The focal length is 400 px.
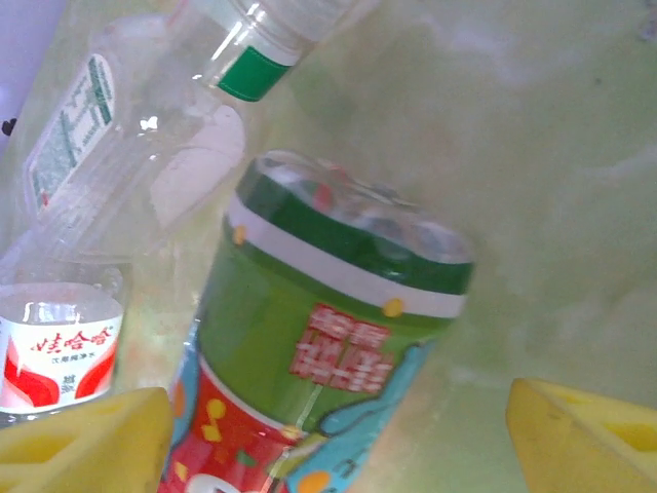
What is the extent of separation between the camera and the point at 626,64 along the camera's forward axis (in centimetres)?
9.7

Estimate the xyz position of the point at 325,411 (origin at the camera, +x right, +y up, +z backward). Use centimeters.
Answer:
(-0.1, -3.5, -8.5)

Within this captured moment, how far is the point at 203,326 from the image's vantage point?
0.09 m

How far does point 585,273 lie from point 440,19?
0.289 ft

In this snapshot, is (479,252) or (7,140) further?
(7,140)

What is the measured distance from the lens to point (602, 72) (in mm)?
99

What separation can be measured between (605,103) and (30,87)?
46.0 centimetres

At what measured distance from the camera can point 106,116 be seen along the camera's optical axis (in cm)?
13.6

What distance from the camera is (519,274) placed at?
0.11 metres

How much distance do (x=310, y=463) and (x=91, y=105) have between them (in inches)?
5.41

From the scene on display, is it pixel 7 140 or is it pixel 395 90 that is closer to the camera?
pixel 395 90

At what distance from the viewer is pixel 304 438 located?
8.7cm

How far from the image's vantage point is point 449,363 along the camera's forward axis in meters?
0.12

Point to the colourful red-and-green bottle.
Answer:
(318, 339)

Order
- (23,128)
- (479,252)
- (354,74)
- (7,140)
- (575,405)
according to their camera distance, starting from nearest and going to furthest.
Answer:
1. (575,405)
2. (479,252)
3. (354,74)
4. (23,128)
5. (7,140)

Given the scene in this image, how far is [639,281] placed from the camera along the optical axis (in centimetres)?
9.4

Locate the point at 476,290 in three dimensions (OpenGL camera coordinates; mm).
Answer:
(42, -13, -117)

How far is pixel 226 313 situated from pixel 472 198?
0.253 feet
